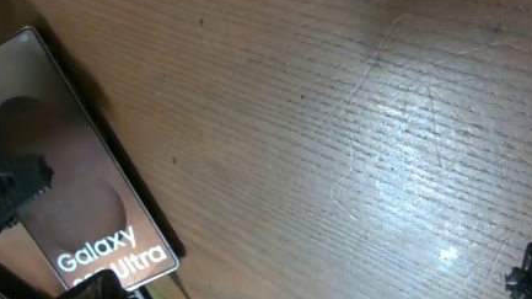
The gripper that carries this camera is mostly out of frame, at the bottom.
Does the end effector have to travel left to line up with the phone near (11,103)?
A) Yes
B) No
A) Yes
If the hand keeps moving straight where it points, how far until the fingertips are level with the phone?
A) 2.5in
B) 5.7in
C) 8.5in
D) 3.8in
B) 5.7in
